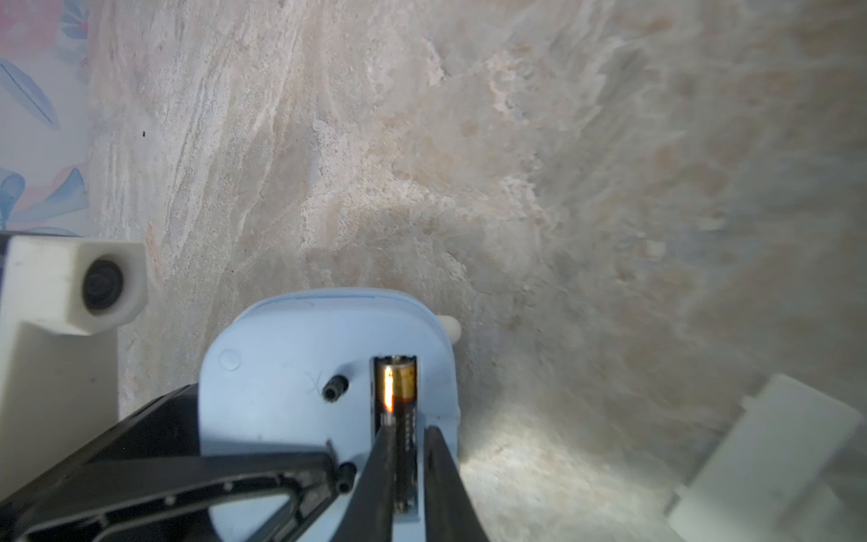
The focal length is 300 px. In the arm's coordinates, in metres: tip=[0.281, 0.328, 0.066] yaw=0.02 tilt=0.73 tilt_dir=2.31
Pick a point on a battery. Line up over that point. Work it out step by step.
Battery: pixel (404, 422)
Spot straight below the gripper: (448, 417)
Gap right in the image ≈ -0.010 m
Gap up in the image ≈ 0.001 m
Image right, in the arm's axes = (cos(yaw), sin(yaw)) = (cos(0.02), sin(0.02)) = (1.000, 0.020)
Image up, in the arm's axes = (-sin(yaw), cos(yaw)) = (-0.020, 1.000)
Move = gap right × image right + gap up × image up = -0.010 × (1.000, 0.020) + 0.001 × (-0.020, 1.000) = (-0.010, 0.001) m
New position = tip + move = (0.281, 0.328) + (-0.010, 0.001) = (0.271, 0.329) m
Length of the move = √((-0.010)² + 0.001²) = 0.010 m
Lined up before the move (within 0.02 m)? 0.010 < 0.02, so yes
